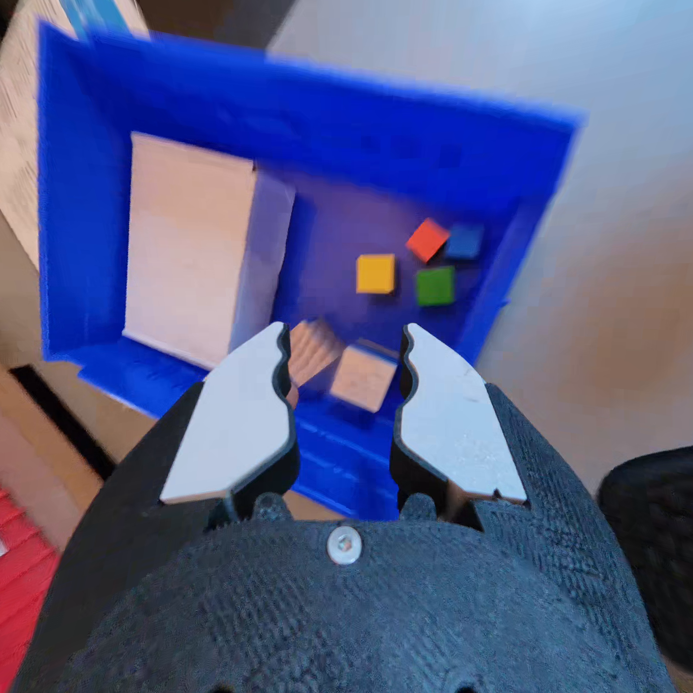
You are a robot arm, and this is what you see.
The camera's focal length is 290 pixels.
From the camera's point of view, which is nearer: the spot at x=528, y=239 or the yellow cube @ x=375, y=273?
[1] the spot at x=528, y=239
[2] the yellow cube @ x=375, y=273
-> 1
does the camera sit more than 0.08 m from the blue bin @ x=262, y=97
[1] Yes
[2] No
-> 1
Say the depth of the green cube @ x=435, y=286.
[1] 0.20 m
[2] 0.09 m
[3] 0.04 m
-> 1
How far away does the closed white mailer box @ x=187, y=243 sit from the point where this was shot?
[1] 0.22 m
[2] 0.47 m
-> 1
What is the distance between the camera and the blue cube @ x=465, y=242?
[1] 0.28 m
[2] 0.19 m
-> 2
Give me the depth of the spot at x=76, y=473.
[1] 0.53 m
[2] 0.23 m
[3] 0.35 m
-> 3
